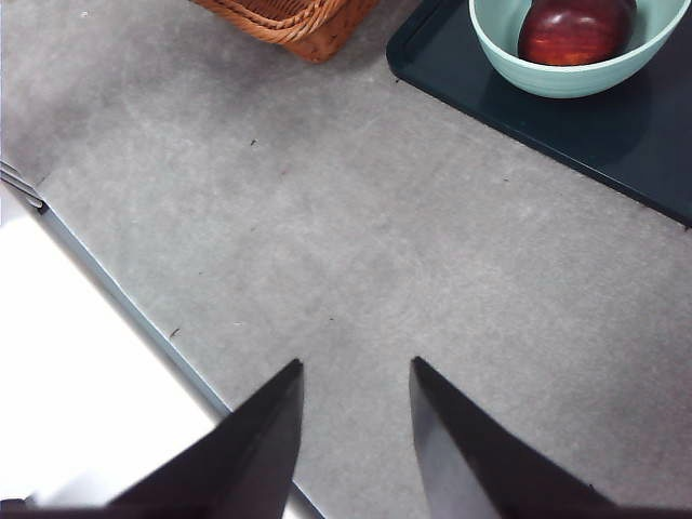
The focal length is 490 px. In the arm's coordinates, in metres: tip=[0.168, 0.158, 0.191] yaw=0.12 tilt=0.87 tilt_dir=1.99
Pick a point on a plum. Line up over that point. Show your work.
Plum: pixel (576, 30)
Where the gripper would land: (455, 438)
Gap right in the image ≈ 0.094 m
Gap up in the image ≈ 0.211 m
Image right, in the arm's axes = (cos(yaw), sin(yaw)) = (cos(0.12), sin(0.12)) = (0.993, 0.120)
Image up, in the arm's axes = (-sin(yaw), cos(yaw)) = (-0.120, 0.993)
Move = gap right × image right + gap up × image up = 0.094 × (0.993, 0.120) + 0.211 × (-0.120, 0.993) = (0.068, 0.221) m
Goal = tip + move = (0.168, 0.158) + (0.068, 0.221) = (0.236, 0.379) m
Length of the move = √(0.068² + 0.221²) = 0.231 m
Lined up before moving (within 0.02 m)? 0.231 ≥ 0.02, so no
